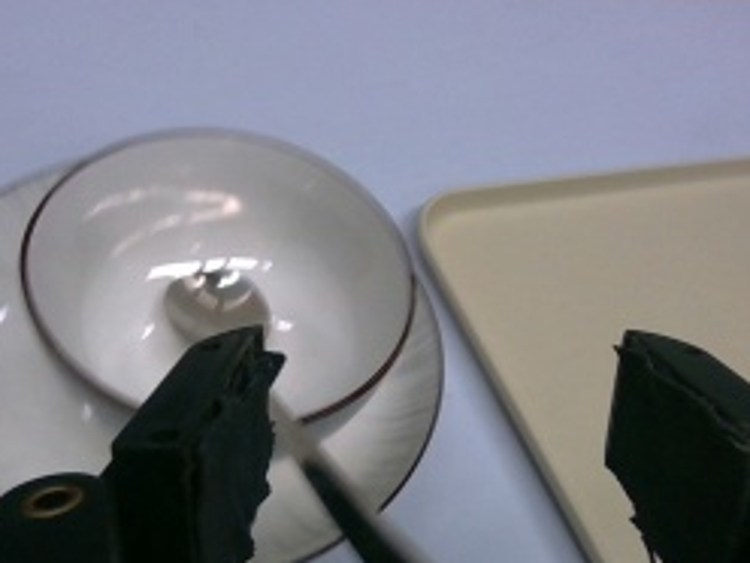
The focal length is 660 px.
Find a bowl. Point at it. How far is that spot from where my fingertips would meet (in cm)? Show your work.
Where the fingertips would meet: at (437, 401), depth ≈ 11.4 cm
Bowl: at (195, 201), depth ≈ 22.6 cm
Ahead = object depth − fingertip depth = 22.6 − 11.4 = 11.2 cm
Right of the fingertips ≈ -7.4 cm
Down from the fingertips ≈ -6.1 cm
Total distance = √(ahead² + right² + down²) = √(11.2² + (-7.4)² + (-6.1)²) = 14.7 cm
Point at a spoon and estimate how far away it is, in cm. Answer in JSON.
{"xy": [213, 301], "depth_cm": 21.3}
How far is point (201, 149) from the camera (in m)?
0.222
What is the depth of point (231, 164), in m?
0.227
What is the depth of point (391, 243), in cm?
21.8
